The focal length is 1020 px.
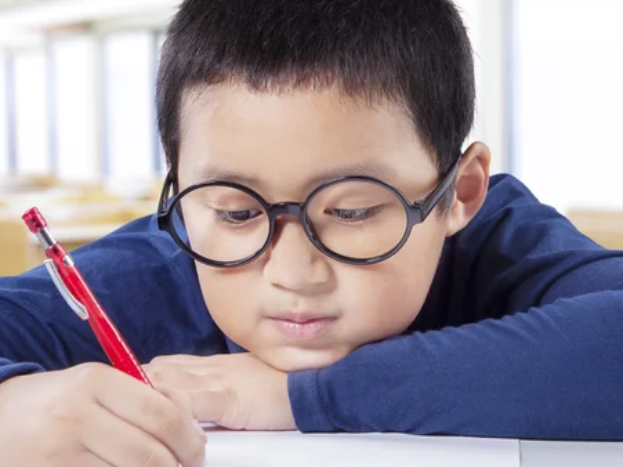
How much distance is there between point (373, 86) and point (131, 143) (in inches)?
474

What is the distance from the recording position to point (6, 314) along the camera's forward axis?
1088 mm

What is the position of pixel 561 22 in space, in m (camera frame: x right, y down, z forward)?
(1.87, -1.58, 7.69)

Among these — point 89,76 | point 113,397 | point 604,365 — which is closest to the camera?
point 113,397

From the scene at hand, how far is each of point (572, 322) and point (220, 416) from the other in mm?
326

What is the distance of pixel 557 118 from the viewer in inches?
308

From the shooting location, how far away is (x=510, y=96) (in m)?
7.93

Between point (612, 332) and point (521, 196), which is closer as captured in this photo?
point (612, 332)

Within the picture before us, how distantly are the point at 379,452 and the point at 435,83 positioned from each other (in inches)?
15.8

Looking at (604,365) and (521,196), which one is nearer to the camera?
(604,365)

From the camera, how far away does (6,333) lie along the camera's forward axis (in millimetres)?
1078

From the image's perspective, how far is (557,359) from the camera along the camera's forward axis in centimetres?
88

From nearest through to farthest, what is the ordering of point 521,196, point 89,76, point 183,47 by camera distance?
point 183,47 < point 521,196 < point 89,76

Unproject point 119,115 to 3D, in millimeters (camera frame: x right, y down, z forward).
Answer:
(-2449, -1507, 12920)

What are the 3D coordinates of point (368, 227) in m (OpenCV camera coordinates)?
(0.05, -0.01, 0.92)

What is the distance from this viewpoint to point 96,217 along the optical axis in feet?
14.1

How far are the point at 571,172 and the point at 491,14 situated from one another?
136 centimetres

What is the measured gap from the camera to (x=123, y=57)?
12.8m

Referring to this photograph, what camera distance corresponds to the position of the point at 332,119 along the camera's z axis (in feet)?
2.98

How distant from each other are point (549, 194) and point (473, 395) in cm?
731

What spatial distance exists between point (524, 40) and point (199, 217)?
7.33m

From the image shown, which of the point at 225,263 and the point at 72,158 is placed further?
the point at 72,158

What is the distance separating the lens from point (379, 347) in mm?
922
